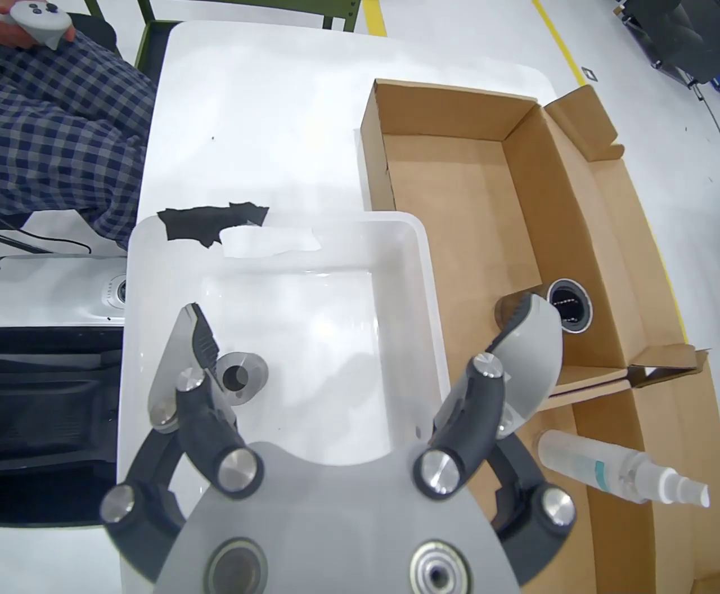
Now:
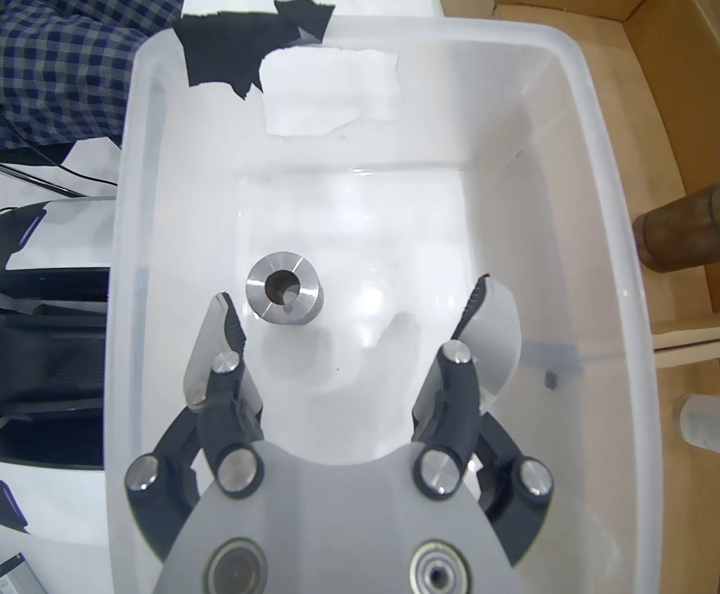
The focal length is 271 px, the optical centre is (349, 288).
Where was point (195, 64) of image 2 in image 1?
[173, 232]
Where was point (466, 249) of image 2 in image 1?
[375, 328]
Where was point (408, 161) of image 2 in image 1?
[332, 265]
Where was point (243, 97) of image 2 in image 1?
[207, 247]
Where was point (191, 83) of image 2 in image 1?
[169, 239]
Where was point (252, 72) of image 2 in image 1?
[214, 235]
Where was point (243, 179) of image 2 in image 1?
[204, 279]
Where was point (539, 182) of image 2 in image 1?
[407, 300]
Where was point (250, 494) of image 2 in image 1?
on the gripper
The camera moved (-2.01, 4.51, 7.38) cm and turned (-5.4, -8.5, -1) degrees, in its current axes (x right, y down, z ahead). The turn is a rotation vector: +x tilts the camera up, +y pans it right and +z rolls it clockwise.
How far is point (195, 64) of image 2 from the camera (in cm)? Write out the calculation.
Match in image 1: (173, 232)
Lens distortion: too large to triangulate
Estimated depth ≈ 11.6 cm
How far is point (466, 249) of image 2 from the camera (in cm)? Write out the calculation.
Match in image 1: (375, 328)
Lens distortion: small
Without the rotation = (375, 328) rotated by (5.4, 8.5, 1) degrees = (416, 304)
Parallax in y = 304 - 249 = 55 px
Pixels from centre = 304 - 288 = 16 px
Depth = (focal length * move down - pixels from centre * move ahead) / parallax = (271 * 4.51 - 16 * 7.38) / 55 = (1222.21 - 118.08) / 55 = 1104.13 / 55 = 20.1 cm
